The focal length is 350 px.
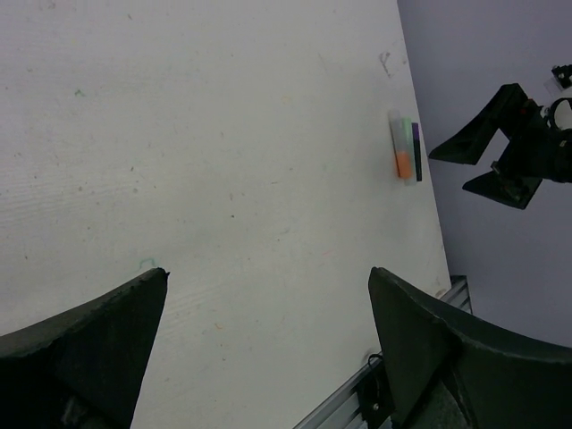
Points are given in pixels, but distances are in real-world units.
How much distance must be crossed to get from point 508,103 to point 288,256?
1.025 ft

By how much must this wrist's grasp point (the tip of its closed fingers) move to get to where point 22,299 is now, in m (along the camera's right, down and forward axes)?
(-0.178, 0.033, 0.090)

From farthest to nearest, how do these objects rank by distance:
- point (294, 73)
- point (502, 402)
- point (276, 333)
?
point (294, 73) > point (276, 333) > point (502, 402)

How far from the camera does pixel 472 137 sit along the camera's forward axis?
424 mm

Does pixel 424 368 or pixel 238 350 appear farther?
pixel 238 350

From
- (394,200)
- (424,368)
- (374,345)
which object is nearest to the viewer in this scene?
(424,368)

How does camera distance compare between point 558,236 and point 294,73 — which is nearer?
point 294,73

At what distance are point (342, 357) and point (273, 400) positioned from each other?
120 millimetres

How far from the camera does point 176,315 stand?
31.1cm

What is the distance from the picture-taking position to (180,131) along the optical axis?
32.9 centimetres

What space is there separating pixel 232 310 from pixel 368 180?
29.6 centimetres

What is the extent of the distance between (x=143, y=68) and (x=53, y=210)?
0.482ft

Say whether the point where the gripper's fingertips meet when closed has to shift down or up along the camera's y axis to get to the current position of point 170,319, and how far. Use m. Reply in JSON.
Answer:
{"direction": "down", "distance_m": 0.066}

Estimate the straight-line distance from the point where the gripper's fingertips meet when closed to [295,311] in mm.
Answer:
274

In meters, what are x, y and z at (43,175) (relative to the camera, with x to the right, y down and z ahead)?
(-0.182, -0.031, 0.253)

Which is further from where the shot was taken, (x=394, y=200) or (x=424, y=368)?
(x=394, y=200)

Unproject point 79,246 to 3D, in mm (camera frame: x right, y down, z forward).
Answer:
(-162, 22, 265)

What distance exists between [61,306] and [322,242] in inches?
11.34

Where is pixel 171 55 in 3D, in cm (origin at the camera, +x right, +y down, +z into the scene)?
(-11.5, -15.4, 33.0)

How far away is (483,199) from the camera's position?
668 millimetres

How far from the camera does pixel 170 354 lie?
304mm

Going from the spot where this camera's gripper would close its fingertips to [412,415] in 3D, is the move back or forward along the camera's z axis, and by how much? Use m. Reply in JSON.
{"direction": "back", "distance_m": 0.045}

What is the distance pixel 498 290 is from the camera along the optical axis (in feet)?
2.266

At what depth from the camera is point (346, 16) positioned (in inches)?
21.04

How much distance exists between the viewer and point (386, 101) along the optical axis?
1.939ft

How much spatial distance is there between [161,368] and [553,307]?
26.82 inches

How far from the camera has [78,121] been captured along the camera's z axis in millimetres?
272
